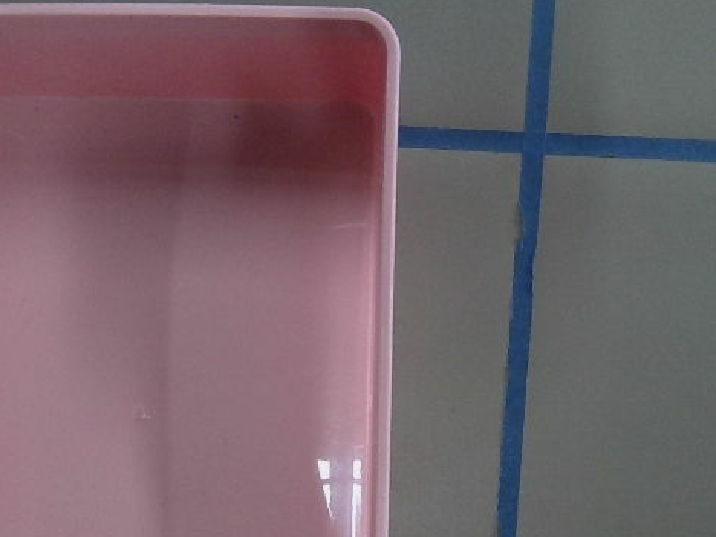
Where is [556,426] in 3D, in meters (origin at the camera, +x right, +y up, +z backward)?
(0.096, -0.076, -0.341)

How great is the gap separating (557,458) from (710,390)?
0.079 m

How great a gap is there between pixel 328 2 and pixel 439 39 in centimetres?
5.6

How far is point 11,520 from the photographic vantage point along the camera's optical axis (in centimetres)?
35.6

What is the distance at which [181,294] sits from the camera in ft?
1.134

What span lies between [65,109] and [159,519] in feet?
0.683

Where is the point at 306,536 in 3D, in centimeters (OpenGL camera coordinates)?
(-2.5, -13.3, -34.9)

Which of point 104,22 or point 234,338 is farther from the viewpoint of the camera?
point 234,338

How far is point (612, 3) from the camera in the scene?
13.02 inches

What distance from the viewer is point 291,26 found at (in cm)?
24.6

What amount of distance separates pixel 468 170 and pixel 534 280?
0.061 metres

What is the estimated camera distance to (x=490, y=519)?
34.5 centimetres

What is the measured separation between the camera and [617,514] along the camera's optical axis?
34.1 centimetres

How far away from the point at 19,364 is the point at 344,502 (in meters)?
0.177

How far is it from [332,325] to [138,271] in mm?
99

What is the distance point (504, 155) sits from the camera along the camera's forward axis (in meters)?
0.337

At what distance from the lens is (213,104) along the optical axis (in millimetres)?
341

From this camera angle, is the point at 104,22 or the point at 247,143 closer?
the point at 104,22

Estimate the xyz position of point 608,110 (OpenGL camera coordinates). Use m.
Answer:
(0.117, 0.074, -0.333)

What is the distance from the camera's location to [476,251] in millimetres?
339

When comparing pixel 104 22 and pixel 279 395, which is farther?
pixel 279 395
